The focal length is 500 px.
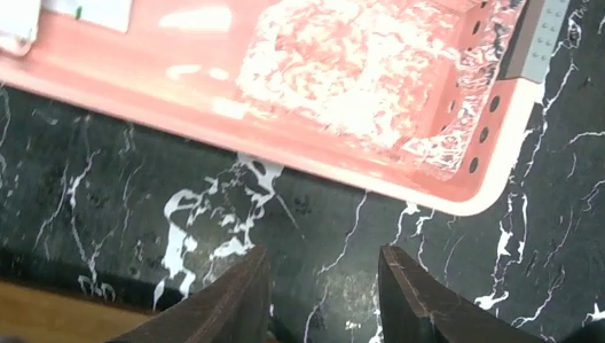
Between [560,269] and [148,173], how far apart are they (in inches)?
10.34

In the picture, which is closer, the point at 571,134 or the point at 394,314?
the point at 394,314

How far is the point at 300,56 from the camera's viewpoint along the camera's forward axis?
283mm

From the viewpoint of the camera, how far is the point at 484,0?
265mm

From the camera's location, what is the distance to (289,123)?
0.286m

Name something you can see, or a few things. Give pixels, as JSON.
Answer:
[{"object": "clear faceted glass", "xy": [383, 28]}]

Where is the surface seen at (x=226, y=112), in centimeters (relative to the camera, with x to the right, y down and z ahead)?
(-4.2, -3.2, 28.3)

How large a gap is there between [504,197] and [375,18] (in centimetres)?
13.4

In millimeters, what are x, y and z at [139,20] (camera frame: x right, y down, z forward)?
(-87, -81, 275)

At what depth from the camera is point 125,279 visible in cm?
29.0

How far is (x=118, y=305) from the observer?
269mm

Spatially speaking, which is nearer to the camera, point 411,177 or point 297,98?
point 411,177

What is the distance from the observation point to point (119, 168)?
0.284 m

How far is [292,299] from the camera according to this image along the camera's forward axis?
29.8 cm

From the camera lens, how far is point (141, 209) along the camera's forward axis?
0.287 meters

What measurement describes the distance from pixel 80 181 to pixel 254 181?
9.6cm

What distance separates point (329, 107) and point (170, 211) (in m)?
0.109
